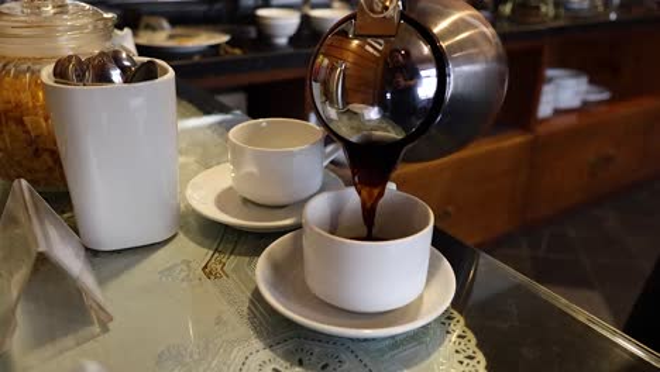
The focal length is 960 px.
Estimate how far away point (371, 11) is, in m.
0.756
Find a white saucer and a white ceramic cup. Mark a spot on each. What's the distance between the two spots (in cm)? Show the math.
White saucer: pixel (336, 319), depth ≈ 75.1 cm
White ceramic cup: pixel (119, 158), depth ≈ 79.1 cm
Gap in the image plane ≈ 22.0 cm
Depth gap = 79.1 - 75.1 = 4.0 cm
Distance = sqrt(gap in the image plane^2 + depth gap^2) = sqrt(22.0^2 + 4.0^2) = 22.4 cm
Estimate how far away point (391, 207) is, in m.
0.798
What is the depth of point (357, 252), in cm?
72.9
